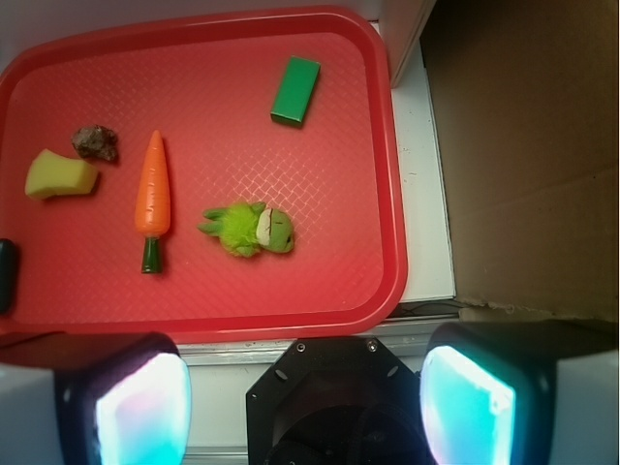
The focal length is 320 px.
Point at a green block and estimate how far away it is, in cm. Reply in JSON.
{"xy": [294, 96], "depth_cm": 26.9}
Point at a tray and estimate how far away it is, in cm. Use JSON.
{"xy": [197, 79], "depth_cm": 28.4}
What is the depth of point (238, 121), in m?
0.280
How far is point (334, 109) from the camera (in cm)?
28.0
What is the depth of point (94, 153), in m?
0.274
